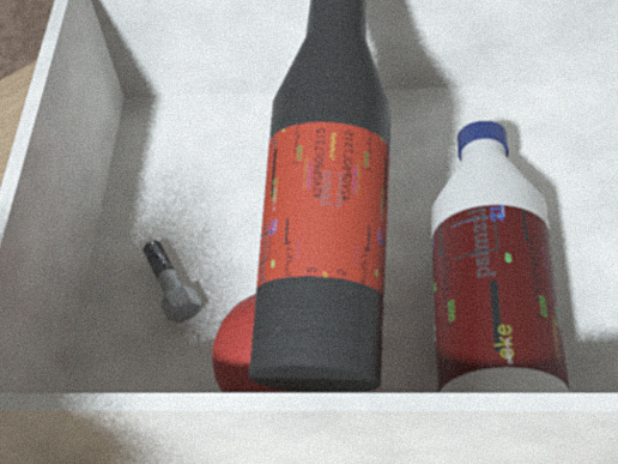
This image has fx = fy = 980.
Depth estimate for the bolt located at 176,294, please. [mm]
564

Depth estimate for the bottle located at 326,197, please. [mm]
444

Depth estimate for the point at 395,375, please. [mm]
542

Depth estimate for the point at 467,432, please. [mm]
417

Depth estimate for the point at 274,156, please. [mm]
467

